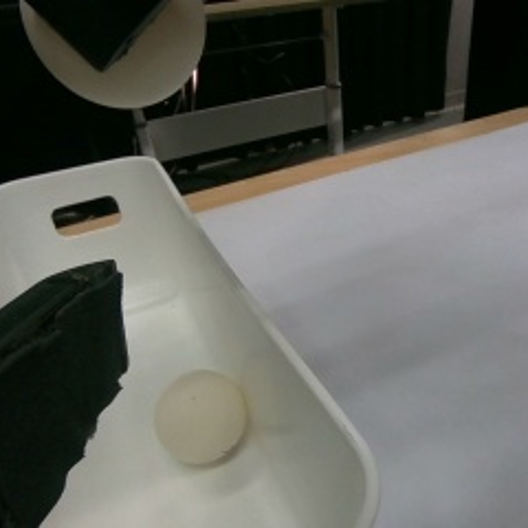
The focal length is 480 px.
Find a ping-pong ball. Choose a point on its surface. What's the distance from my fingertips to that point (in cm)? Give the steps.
Where the fingertips would meet: pixel (351, 296), depth ≈ 11.4 cm
Ping-pong ball: pixel (201, 414), depth ≈ 20.7 cm
Forward = object depth - fingertip depth = 20.7 - 11.4 = 9.3 cm
Right of the fingertips ≈ -5.7 cm
Down from the fingertips ≈ 5.8 cm
Total distance = √(forward² + right² + down²) = √(9.3² + (-5.7)² + 5.8²) = 12.4 cm
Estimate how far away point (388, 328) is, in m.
0.291
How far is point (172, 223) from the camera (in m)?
0.279
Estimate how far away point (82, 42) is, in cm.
9.2
